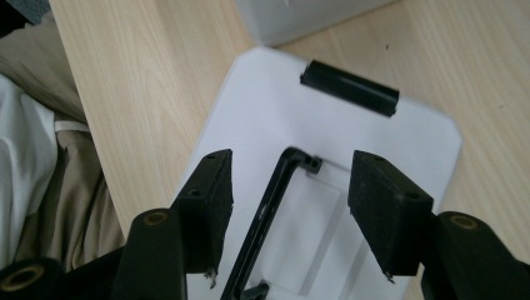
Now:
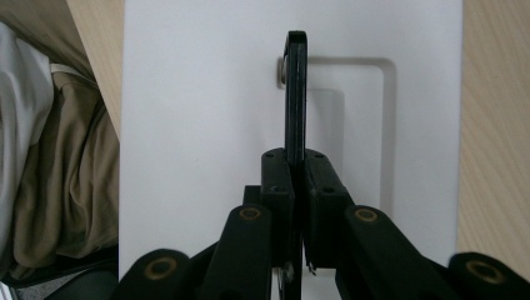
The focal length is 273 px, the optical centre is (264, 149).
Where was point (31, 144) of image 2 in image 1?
[29, 215]
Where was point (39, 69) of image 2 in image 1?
[43, 128]
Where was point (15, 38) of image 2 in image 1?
[20, 94]
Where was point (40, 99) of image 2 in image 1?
[41, 163]
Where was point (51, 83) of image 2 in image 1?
[55, 143]
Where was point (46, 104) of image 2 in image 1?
[48, 167]
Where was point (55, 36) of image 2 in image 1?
[63, 89]
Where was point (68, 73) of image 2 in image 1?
[73, 130]
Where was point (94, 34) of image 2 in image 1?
[93, 97]
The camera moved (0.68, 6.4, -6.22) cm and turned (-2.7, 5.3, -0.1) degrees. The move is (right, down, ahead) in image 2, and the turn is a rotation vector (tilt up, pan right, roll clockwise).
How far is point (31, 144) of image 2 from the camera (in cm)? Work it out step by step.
Match in image 1: (29, 215)
Lens distortion: small
Without the rotation = (29, 215) rotated by (2.7, -5.3, 0.1) degrees = (-16, 206)
Shift in y = 206 - 144 = 62 px
Pixels from centre = 206 - 149 = 57 px
Depth = (focal length * move down - pixels from centre * move ahead) / shift = (273 * 6.4 - 57 * (-6.22)) / 62 = (1747.2 - (-354.54)) / 62 = 2101.74 / 62 = 33.9 cm
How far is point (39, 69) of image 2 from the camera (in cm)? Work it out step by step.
Match in image 1: (43, 128)
Lens distortion: small
Without the rotation = (43, 128) rotated by (2.7, -5.3, 0.1) degrees = (-4, 112)
Shift in x = -4 - 39 = -43 px
Pixels from centre = -4 - 264 = -268 px
Depth = (focal length * move right - pixels from centre * move ahead) / shift = (273 * 0.68 - (-268) * (-6.22)) / (-43) = (185.64 - 1666.96) / (-43) = -1481.32 / (-43) = 34.4 cm
